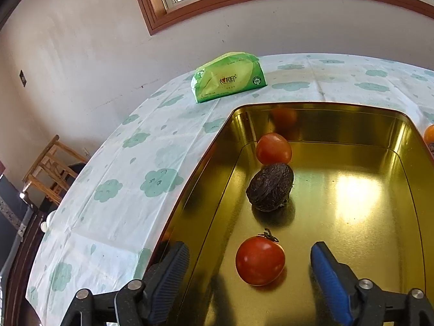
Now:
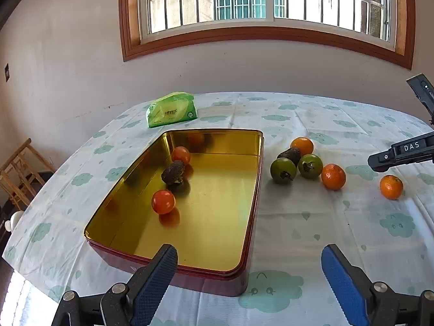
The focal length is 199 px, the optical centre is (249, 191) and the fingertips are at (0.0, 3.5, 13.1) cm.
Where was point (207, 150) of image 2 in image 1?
[301, 136]
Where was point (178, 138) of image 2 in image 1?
[257, 117]
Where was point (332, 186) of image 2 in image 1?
out of view
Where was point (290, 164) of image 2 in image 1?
out of view
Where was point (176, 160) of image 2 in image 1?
[272, 162]
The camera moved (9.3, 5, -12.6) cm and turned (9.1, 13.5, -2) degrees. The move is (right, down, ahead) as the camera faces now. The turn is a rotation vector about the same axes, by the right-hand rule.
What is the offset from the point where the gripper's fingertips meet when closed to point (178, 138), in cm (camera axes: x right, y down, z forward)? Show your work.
In image 1: (257, 117)
Lens distortion: too large to triangulate
Depth by eye ~ 32.5 cm
Right of the camera ~ -12.6 cm
Down from the camera ~ -9.4 cm
From the fingertips = (right, down, depth) - fingertips = (-12.6, -9.4, 32.5) - (0.0, 3.5, 13.1) = (-12.6, -12.9, 19.4) cm
Would the fingertips close on that exact spot? no
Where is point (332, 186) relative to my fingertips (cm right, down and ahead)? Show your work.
In image 1: out of view, so can't triangulate
Depth by eye ~ 26.0 cm
Right of the camera ~ 11.5 cm
Down from the camera ~ -0.7 cm
From the fingertips = (right, down, depth) - fingertips = (11.5, -0.7, 26.0) - (0.0, 3.5, 13.1) = (11.5, -4.2, 12.9) cm
Would the fingertips close on that exact spot? no
